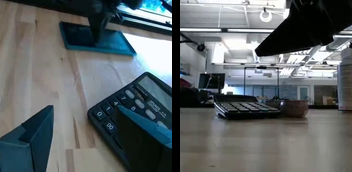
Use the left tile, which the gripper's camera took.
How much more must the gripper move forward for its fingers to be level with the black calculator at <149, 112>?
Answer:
0.11 meters in the pointing direction.
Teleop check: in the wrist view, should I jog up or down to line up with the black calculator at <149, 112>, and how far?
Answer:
Just 0.06 meters down.
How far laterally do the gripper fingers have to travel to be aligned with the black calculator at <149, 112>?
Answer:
My estimate is 0.11 meters right.
